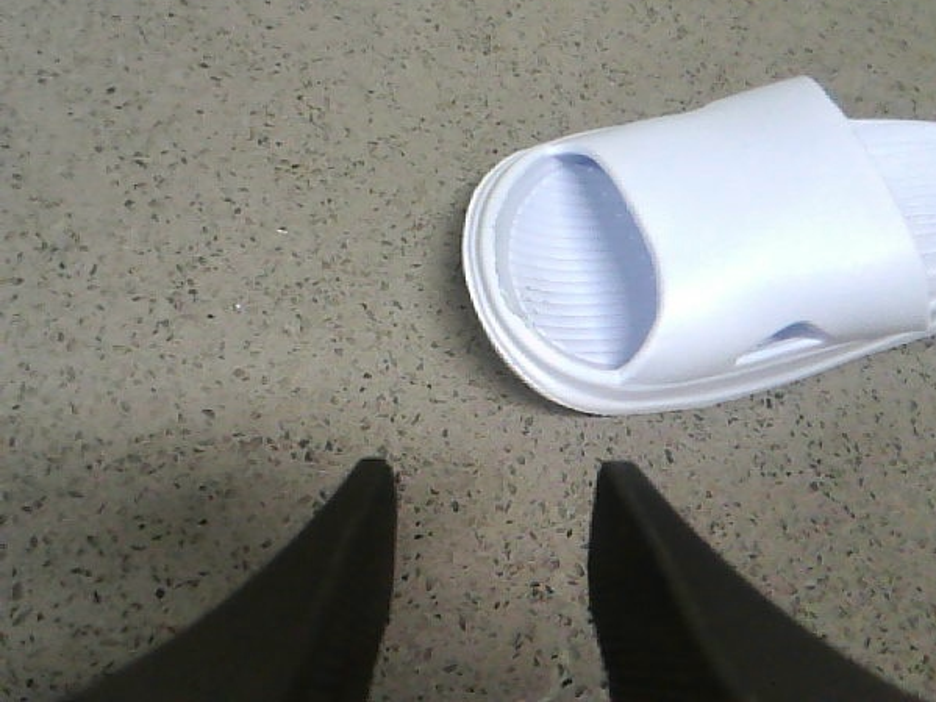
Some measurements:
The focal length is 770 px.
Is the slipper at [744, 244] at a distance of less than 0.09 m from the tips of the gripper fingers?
Nope
